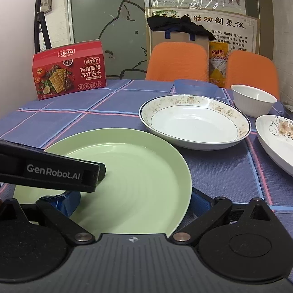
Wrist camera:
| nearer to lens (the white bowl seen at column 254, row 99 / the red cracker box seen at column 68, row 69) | white bowl |
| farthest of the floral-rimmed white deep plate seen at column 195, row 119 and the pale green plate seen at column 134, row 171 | floral-rimmed white deep plate |
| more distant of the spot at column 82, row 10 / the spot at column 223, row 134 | spot at column 82, row 10 |
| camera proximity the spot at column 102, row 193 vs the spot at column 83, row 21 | spot at column 102, row 193 |
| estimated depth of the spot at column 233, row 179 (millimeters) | 169 |
